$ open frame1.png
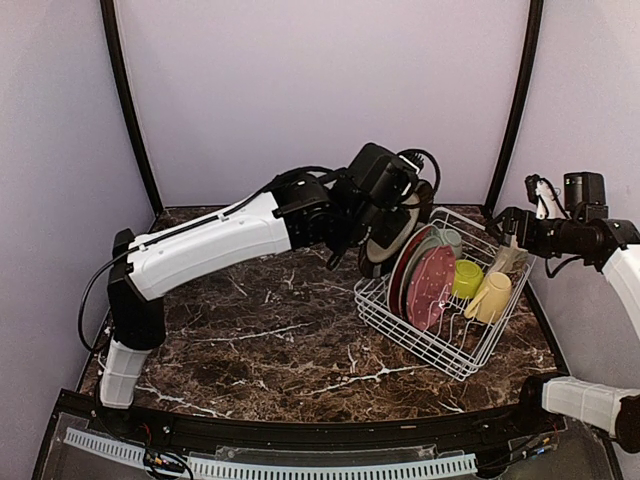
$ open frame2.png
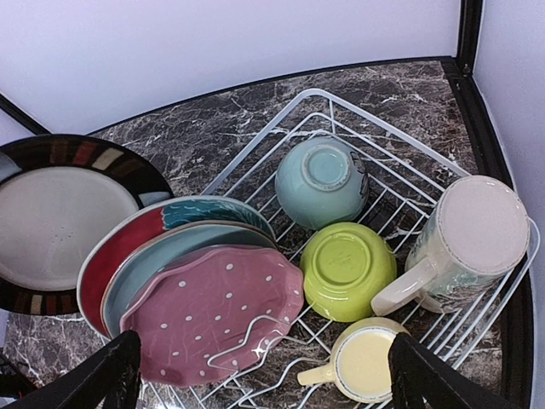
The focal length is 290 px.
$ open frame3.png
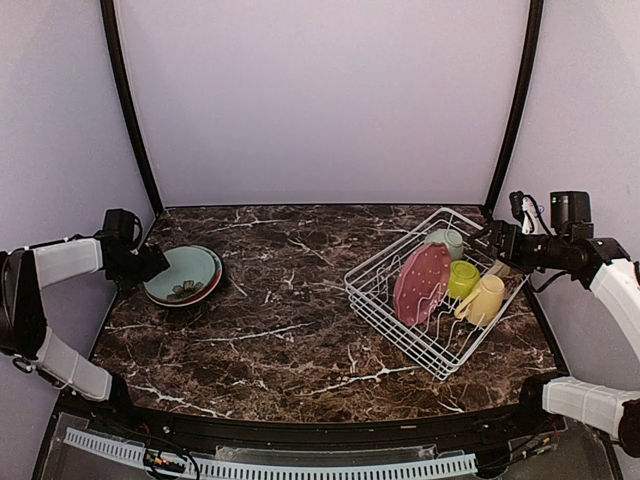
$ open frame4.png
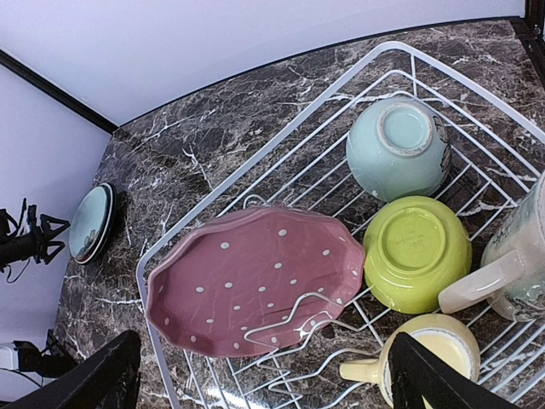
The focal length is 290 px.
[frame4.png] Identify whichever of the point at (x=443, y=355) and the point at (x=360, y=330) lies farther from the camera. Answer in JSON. {"answer": "point at (x=360, y=330)"}
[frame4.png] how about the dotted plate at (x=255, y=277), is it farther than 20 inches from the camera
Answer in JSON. {"answer": false}
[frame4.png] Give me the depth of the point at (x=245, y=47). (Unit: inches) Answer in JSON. {"answer_in": 21.2}
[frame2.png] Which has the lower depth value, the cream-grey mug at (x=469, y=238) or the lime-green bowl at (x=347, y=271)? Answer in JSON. {"answer": "cream-grey mug"}
